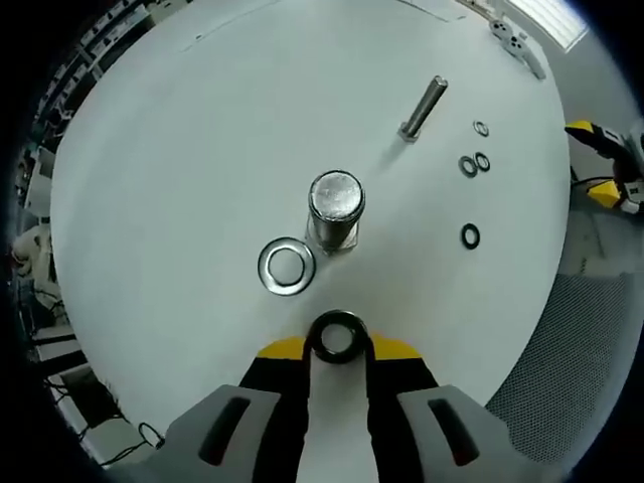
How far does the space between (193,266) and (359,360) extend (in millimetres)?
135

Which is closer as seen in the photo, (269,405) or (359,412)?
(269,405)

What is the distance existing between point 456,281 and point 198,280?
0.186 meters

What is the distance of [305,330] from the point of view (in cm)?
12.9

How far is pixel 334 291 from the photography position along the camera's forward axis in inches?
5.18

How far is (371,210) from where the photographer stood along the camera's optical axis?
0.448 ft

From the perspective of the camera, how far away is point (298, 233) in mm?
134

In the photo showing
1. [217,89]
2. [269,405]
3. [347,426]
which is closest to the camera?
[269,405]

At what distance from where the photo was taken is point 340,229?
79 mm

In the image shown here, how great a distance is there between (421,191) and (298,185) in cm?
8.6

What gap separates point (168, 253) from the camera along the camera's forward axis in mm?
130

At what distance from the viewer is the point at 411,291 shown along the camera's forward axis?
13.3 cm

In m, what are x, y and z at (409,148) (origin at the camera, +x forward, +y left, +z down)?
(0.142, -0.057, -0.073)

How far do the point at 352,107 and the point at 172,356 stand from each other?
0.255m

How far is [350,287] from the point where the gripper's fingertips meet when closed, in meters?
0.029

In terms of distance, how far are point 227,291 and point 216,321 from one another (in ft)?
0.082

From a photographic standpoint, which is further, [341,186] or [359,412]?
[359,412]

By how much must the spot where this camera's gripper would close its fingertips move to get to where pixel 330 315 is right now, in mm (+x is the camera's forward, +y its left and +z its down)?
(2, -1, -7)

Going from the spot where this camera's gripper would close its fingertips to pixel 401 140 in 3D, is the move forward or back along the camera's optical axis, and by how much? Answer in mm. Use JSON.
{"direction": "forward", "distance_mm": 18}

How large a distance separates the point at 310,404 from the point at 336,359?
4.6cm

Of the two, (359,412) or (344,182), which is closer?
(344,182)

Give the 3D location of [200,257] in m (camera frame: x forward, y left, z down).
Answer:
(0.131, 0.095, 0.009)

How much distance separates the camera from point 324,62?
149 mm

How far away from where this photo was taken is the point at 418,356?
77mm

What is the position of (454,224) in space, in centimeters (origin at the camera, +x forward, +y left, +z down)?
(13.8, -8.9, -1.5)

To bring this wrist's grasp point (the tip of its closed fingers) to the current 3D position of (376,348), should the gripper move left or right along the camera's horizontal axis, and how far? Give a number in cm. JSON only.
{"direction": "right", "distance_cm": 2.2}

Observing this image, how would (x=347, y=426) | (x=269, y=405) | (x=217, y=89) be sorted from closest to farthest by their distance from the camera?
(x=269, y=405) < (x=347, y=426) < (x=217, y=89)
